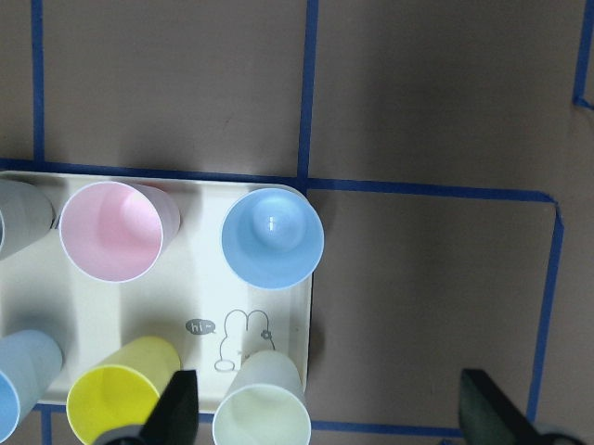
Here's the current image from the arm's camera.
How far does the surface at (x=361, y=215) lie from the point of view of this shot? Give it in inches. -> 15.7
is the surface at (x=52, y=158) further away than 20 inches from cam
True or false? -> false
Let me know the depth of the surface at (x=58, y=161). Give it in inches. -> 15.4
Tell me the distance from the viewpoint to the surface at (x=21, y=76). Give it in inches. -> 15.0
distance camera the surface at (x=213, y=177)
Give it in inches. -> 15.5
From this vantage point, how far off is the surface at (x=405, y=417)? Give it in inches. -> 16.8
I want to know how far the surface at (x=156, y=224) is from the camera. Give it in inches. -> 15.5
